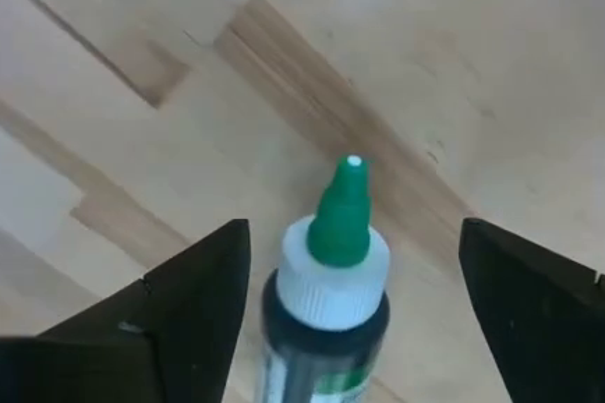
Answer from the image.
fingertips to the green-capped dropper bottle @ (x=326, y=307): 1.7 centimetres.
